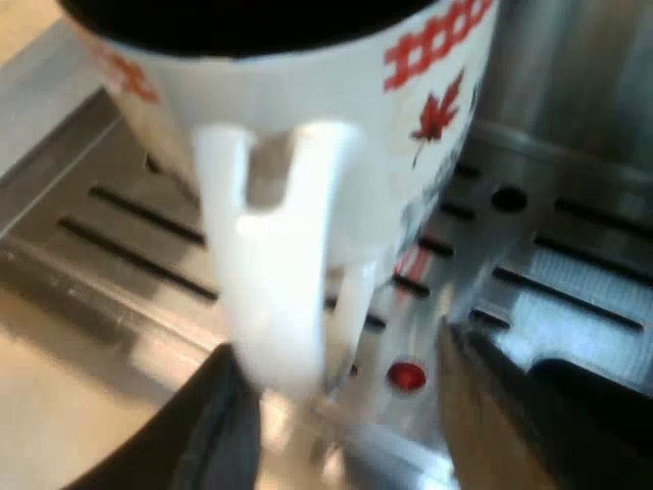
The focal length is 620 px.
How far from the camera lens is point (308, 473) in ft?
0.53

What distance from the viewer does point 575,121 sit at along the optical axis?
7.73 inches

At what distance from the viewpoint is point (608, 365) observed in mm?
166

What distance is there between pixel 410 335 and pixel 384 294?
0.01 m

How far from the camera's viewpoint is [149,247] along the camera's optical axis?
0.20 metres

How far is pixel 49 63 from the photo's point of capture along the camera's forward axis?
0.27m

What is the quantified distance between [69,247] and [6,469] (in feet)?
0.29

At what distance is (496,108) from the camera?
20.5cm

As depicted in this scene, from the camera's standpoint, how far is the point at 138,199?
0.699 ft

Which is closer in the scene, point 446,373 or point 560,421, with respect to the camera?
point 560,421

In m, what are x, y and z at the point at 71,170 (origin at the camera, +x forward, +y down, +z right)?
(0.227, -0.031, -0.095)

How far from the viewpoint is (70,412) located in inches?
9.25

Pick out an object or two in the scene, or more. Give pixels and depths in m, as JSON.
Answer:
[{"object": "mug handle", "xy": [270, 296], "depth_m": 0.105}, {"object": "machine", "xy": [570, 71], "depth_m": 0.185}]

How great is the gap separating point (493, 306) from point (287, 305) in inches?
3.60

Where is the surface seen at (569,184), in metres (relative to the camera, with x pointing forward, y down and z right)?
(0.199, -0.023, 0.074)

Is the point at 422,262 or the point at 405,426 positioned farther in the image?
the point at 422,262

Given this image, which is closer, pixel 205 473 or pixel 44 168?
pixel 205 473

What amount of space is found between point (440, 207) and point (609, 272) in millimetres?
53
